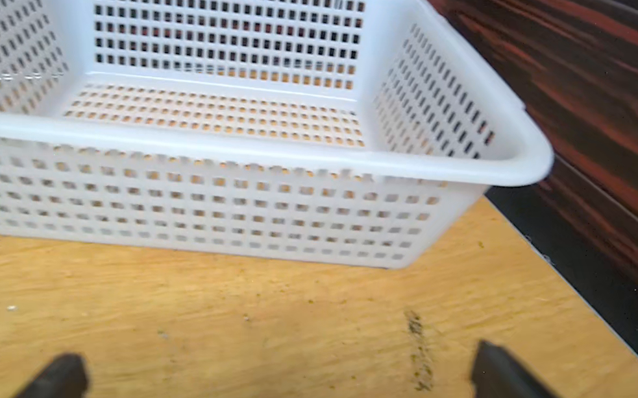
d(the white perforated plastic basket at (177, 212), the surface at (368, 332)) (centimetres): 12
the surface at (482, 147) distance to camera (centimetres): 26
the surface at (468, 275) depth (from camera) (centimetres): 31
